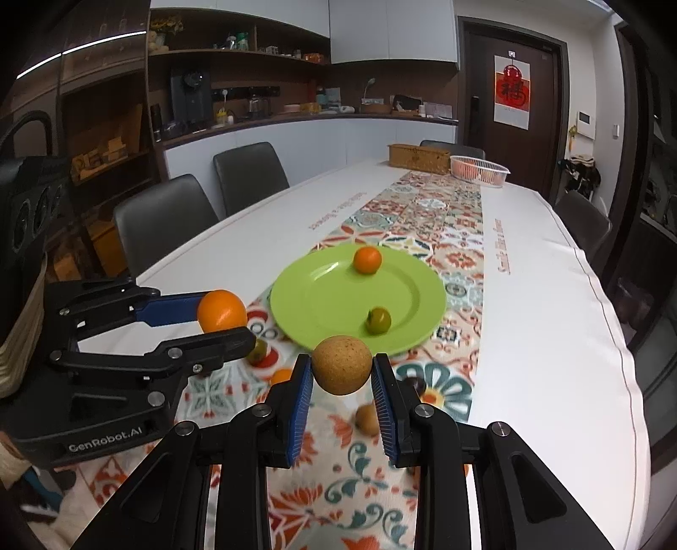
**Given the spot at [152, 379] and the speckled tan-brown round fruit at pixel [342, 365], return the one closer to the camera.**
spot at [152, 379]

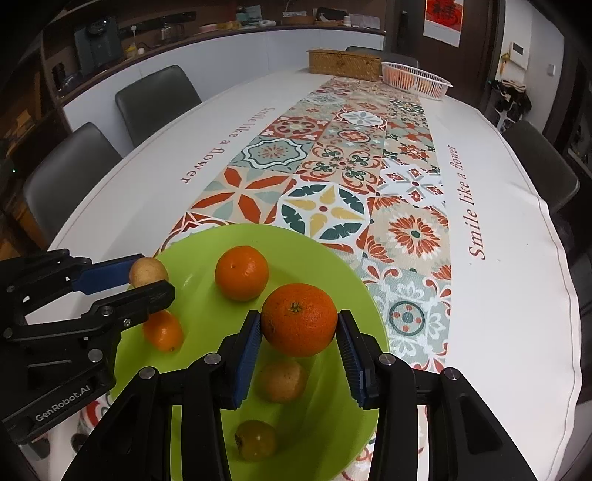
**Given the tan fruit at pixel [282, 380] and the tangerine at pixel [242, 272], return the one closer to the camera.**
tan fruit

